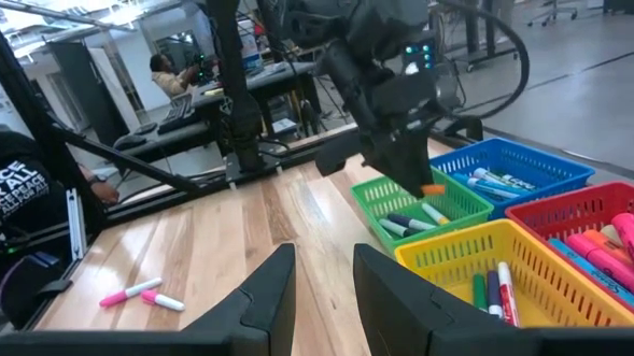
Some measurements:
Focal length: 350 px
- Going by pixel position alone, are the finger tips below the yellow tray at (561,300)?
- nope
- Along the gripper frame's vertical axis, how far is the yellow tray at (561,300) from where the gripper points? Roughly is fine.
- 12 centimetres down
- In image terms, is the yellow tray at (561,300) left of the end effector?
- nope
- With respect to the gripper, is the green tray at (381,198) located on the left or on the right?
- right
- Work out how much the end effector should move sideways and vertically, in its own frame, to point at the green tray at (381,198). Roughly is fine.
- 11 centimetres right, 12 centimetres down
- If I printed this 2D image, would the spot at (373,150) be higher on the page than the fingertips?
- yep
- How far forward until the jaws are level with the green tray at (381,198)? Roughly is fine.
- 35 centimetres
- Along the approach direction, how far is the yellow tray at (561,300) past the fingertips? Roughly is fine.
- 13 centimetres
